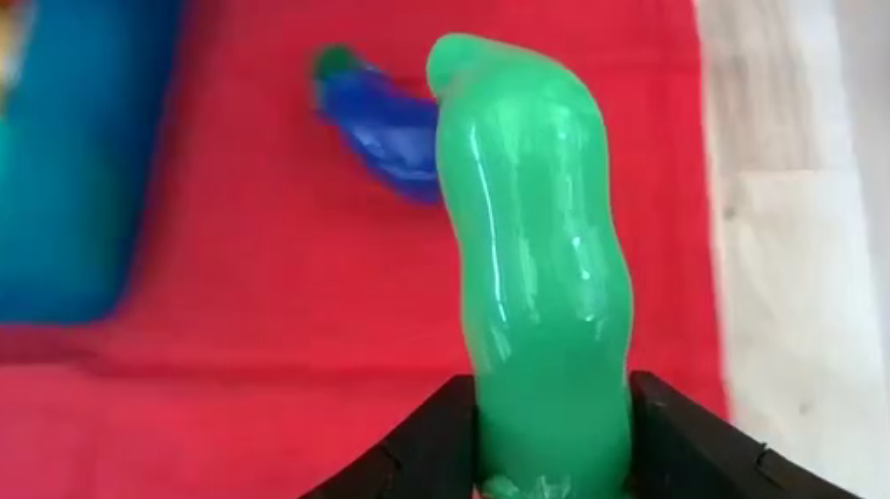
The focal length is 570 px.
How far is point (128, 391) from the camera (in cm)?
19.4
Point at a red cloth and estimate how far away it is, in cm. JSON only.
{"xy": [278, 342], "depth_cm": 19.2}
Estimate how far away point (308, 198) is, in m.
0.203
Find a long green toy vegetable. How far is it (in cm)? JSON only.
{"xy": [522, 161], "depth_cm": 7.9}
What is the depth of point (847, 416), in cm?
17.3
